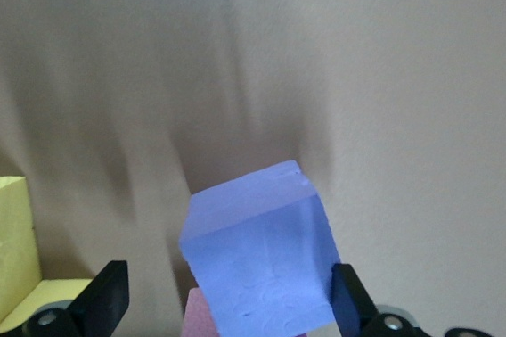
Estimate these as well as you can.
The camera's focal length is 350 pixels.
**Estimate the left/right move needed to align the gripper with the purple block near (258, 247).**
1.3cm right

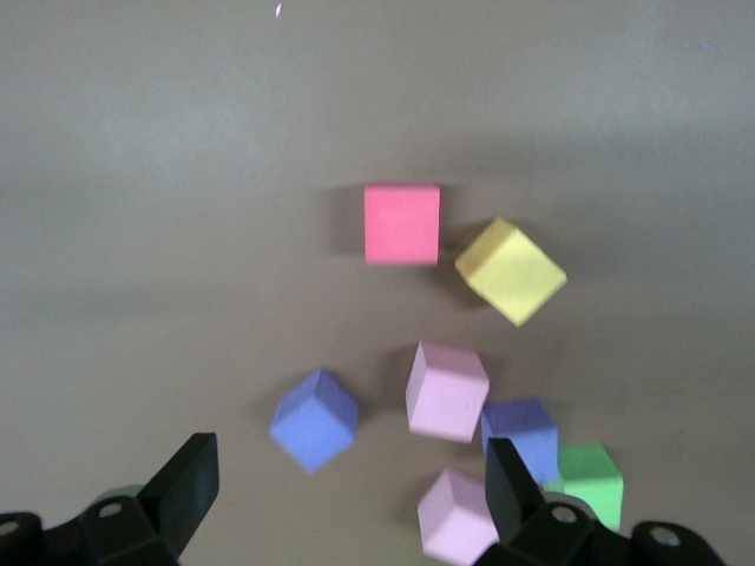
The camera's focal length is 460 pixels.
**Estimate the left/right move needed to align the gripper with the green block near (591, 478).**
22.3cm right

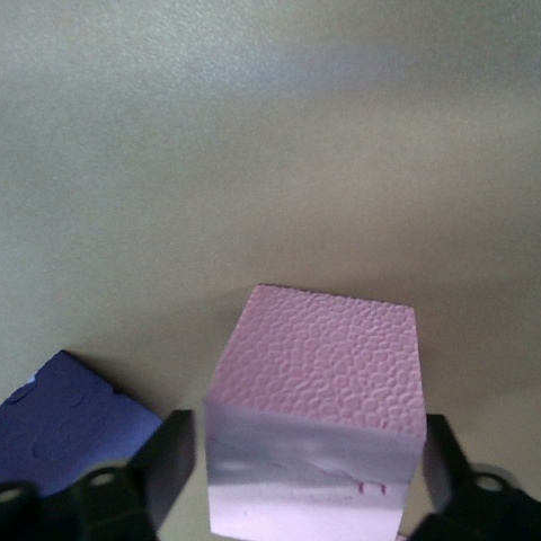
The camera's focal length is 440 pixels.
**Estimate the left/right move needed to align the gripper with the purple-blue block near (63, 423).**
10.2cm left

